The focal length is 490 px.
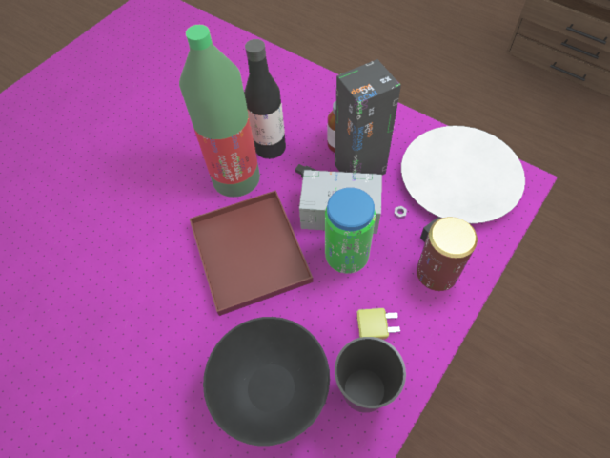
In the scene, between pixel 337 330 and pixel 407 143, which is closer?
pixel 337 330

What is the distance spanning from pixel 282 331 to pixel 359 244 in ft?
0.55

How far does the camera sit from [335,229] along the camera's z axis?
68.1 cm

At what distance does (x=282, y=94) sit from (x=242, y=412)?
2.029 feet

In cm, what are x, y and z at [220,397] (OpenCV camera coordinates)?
(-11.5, 23.0, 66.7)

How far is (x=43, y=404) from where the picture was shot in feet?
2.30

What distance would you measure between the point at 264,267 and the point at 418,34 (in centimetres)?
192.9

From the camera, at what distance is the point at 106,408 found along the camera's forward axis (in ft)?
2.28

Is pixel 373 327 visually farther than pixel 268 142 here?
No

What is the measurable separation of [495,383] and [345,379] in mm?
1009

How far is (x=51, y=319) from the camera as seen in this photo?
767 mm

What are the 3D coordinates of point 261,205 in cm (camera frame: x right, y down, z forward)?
(-7.6, -4.1, 85.7)

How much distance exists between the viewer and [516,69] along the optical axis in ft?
7.19

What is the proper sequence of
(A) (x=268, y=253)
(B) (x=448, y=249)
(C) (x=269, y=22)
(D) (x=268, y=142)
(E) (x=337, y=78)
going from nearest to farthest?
1. (B) (x=448, y=249)
2. (E) (x=337, y=78)
3. (A) (x=268, y=253)
4. (D) (x=268, y=142)
5. (C) (x=269, y=22)

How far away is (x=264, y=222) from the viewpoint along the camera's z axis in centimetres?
83.9

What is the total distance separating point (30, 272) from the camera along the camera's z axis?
810 millimetres

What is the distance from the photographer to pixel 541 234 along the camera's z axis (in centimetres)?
176.2
